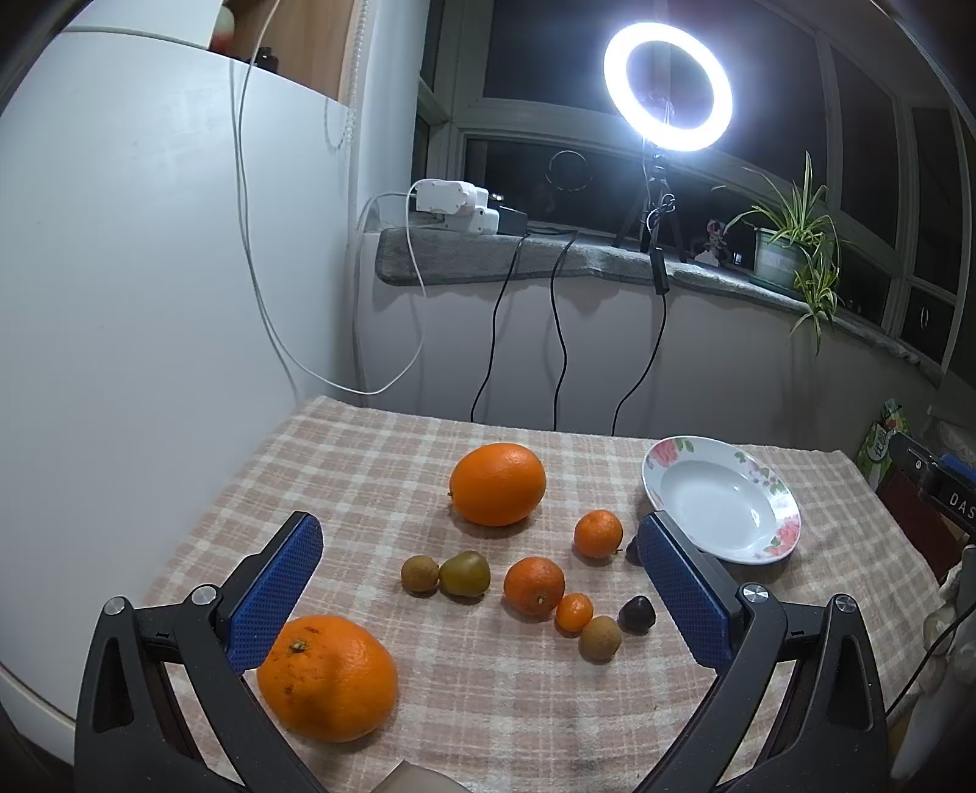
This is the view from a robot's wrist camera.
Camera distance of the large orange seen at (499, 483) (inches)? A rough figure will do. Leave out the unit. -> 11
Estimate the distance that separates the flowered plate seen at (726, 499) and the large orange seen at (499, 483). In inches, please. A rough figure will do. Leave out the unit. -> 10
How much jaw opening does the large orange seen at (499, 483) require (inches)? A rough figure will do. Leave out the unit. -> 3
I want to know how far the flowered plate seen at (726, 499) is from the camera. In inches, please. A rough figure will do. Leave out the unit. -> 12
